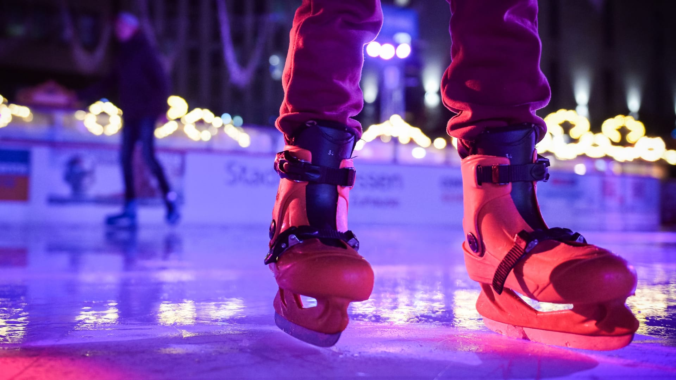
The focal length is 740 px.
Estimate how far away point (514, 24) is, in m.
1.148
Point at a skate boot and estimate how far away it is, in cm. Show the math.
Position in the image: (315, 236)
Edge pixels: (315, 123), (315, 344)
Size in the image = 344 − 123 = 221 px
Physical size ≈ 32.2 cm
Distance = focal length × physical size / size in the image = 740 × 32.2 / 221 = 107.8 cm
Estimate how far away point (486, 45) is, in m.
1.162
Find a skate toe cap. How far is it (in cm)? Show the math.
Position in the image: (326, 274)
Edge pixels: (275, 270), (372, 277)
Size in the image = √((372 − 275)² + (277 − 270)²) = 97 px
Physical size ≈ 13.0 cm
Distance = focal length × physical size / size in the image = 740 × 13.0 / 97 = 99.2 cm
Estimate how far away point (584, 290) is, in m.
0.948
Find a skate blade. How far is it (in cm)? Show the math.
Position in the image: (559, 337)
Edge pixels: (486, 327), (629, 343)
Size in the image = √((629 − 486)² + (343 − 327)²) = 144 px
Physical size ≈ 19.2 cm
Distance = focal length × physical size / size in the image = 740 × 19.2 / 144 = 98.7 cm
